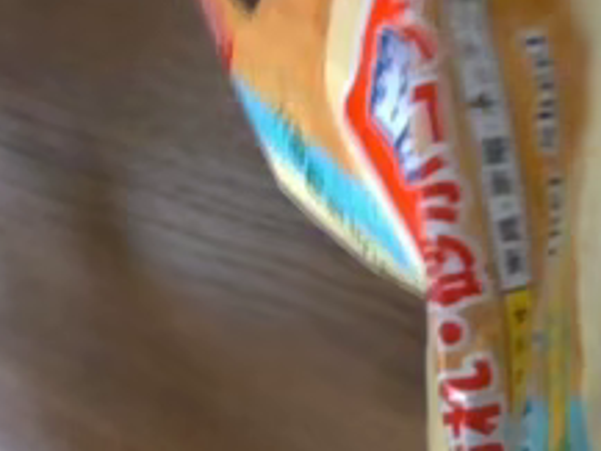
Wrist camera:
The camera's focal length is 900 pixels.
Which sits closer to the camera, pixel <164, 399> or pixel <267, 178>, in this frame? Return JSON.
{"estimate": "pixel <267, 178>"}
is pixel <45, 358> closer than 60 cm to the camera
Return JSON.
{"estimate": true}
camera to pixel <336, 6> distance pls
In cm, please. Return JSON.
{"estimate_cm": 13.7}
